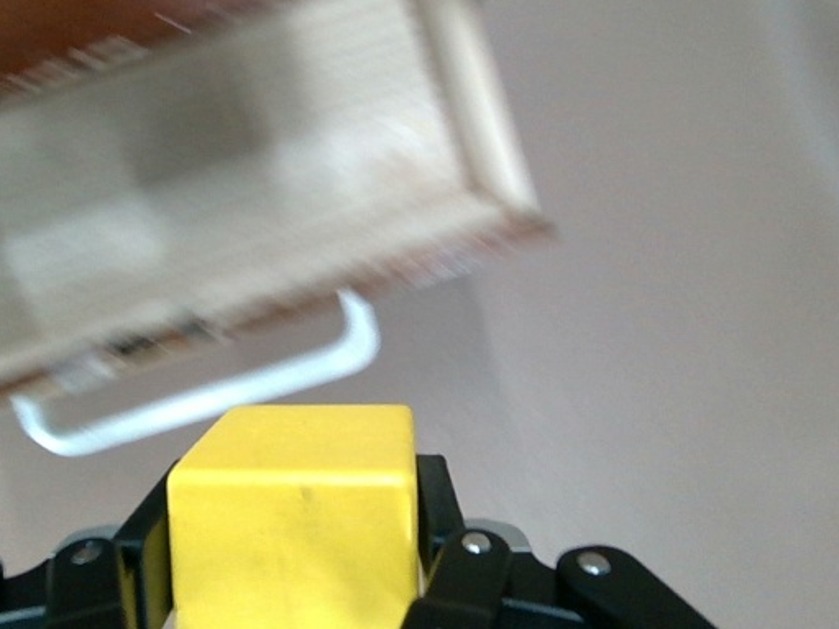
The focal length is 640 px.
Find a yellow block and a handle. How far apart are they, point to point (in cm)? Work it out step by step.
Yellow block: pixel (296, 496), depth ≈ 12.4 cm
Handle: pixel (350, 353), depth ≈ 28.6 cm
Difference in the image plane ≈ 1.1 cm
Depth difference = 28.6 - 12.4 = 16.2 cm
Distance = √(difference in the image plane² + depth difference²) = √(1.1² + 16.2²) = 16.2 cm
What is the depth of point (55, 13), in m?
0.230
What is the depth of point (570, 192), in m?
0.425
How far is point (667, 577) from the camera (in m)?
0.425
